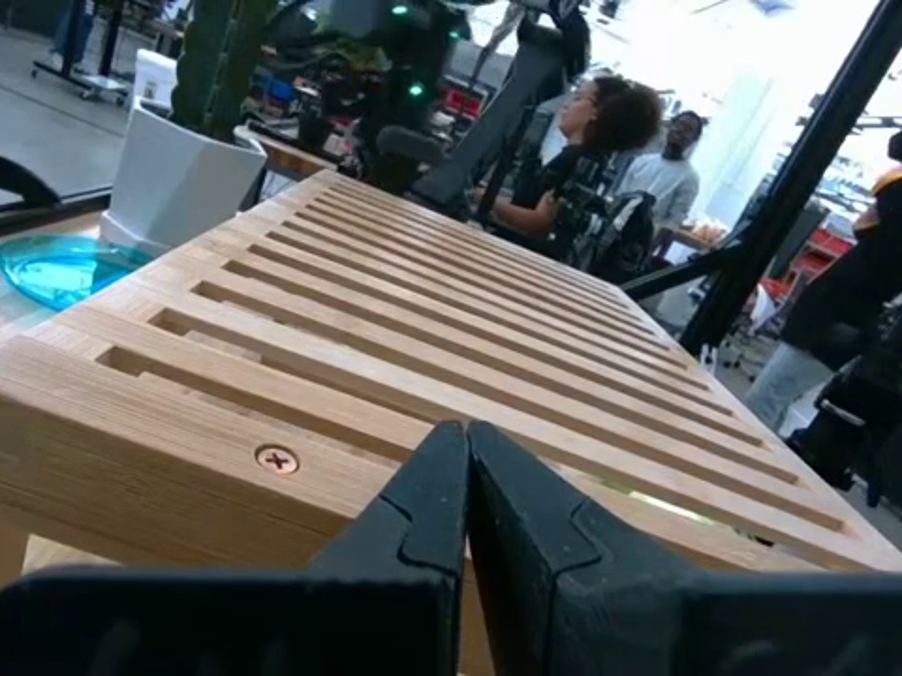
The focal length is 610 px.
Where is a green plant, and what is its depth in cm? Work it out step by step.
Location: (226, 29)
Opposite edges: (183, 51), (253, 72)
Size in pixels = √((253 - 183)² + (72 - 51)²) = 73 px
Actual size ≈ 6.7 cm
Depth = focal length · actual size / size in pixels = 610 · 6.7 / 73 = 56.0 cm
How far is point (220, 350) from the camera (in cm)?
15.1
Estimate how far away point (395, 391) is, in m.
0.168
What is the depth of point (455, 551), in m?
0.062
